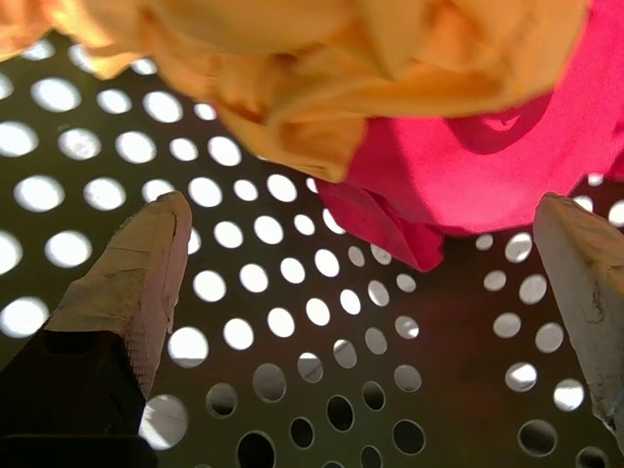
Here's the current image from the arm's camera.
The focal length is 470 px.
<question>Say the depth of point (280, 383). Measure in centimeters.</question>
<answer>I'd say 22.3 cm.</answer>
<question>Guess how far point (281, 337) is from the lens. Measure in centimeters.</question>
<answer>Estimated at 23.3 cm.</answer>
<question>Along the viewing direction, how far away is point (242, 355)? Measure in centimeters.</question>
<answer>About 21.9 cm.</answer>
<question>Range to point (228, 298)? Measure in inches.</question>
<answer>The depth is 9.0 in.</answer>
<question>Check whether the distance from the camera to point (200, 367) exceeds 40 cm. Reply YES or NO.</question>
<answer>NO.</answer>
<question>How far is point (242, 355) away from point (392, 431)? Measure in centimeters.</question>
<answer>Estimated: 8.2 cm.</answer>
